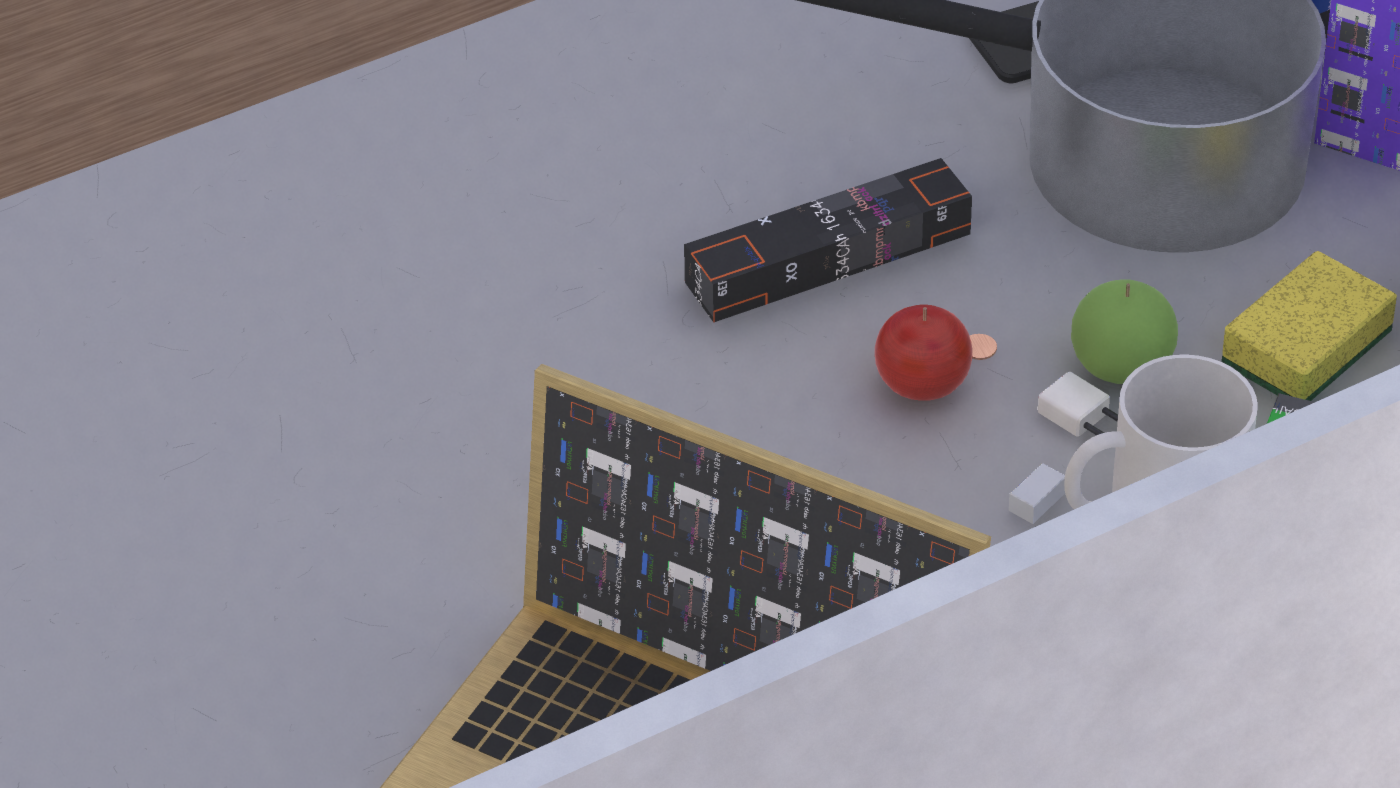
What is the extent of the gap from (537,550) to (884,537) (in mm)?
257

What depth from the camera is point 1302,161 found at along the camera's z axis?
284.2 centimetres

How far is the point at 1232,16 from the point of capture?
2.916 meters

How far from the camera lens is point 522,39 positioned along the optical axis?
3.004 metres

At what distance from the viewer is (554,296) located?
280.8cm

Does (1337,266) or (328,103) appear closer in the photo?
(1337,266)

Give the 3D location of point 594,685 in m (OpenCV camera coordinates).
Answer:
(-0.065, 0.179, 2.539)

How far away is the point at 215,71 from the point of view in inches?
164.66

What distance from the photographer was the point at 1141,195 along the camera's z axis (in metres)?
2.799

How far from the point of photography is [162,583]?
2622 mm

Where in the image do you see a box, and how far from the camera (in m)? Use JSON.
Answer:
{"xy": [827, 239], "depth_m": 2.791}

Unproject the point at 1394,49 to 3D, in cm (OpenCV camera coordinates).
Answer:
(47.4, -23.5, 282.1)

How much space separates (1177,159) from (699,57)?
39.7cm

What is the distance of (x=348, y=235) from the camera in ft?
9.366

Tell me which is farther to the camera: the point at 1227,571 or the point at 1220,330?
the point at 1220,330

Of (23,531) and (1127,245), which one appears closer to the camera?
(23,531)

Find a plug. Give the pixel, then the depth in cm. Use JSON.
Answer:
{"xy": [1075, 405], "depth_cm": 270.1}

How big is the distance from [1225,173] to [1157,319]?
5.55 inches

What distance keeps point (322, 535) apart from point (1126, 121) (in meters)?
0.603
